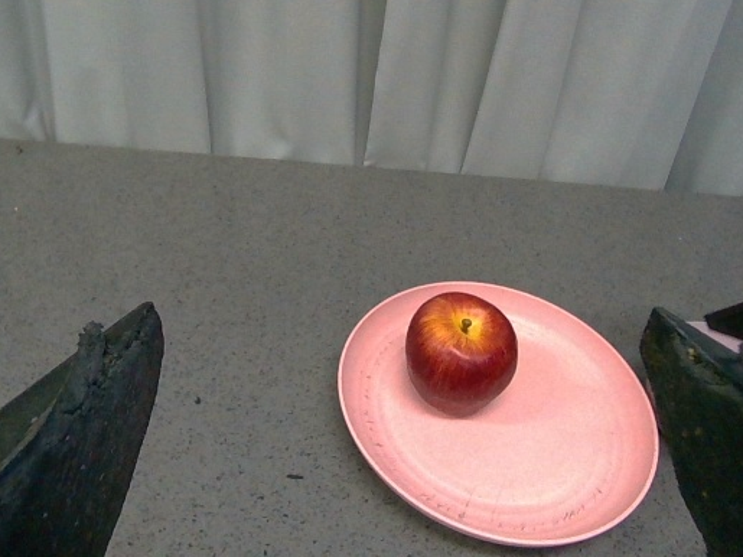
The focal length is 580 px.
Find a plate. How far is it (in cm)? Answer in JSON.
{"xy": [533, 443], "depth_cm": 40.6}
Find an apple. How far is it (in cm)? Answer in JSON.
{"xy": [460, 354], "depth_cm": 38.5}
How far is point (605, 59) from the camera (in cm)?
65.4
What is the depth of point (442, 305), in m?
0.414
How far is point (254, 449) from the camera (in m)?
0.395
